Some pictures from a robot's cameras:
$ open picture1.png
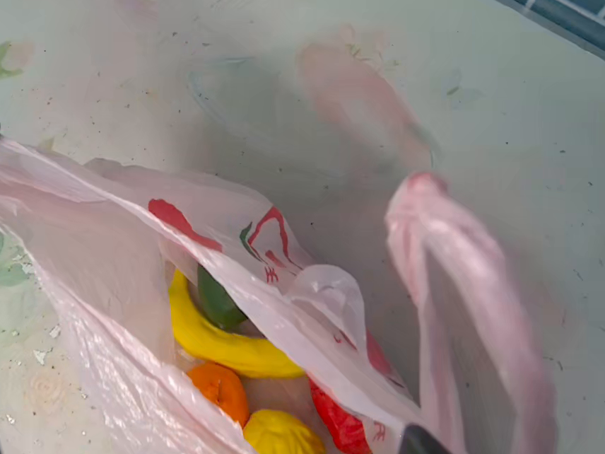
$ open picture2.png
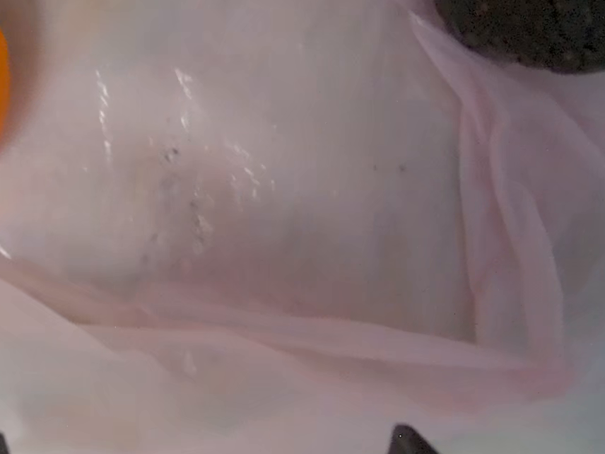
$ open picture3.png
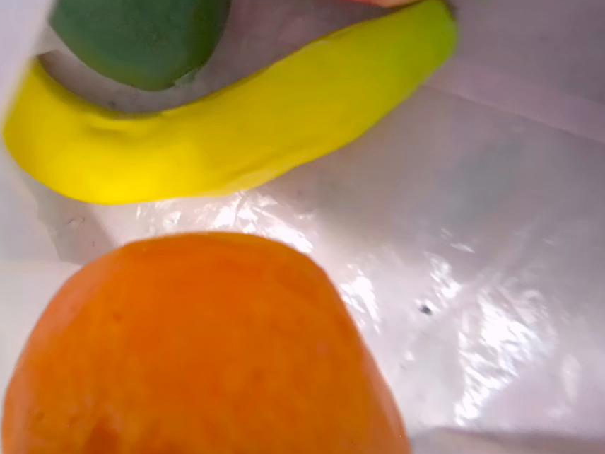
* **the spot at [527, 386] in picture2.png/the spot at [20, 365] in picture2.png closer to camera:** The spot at [20, 365] in picture2.png
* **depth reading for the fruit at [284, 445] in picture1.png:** 37 centimetres
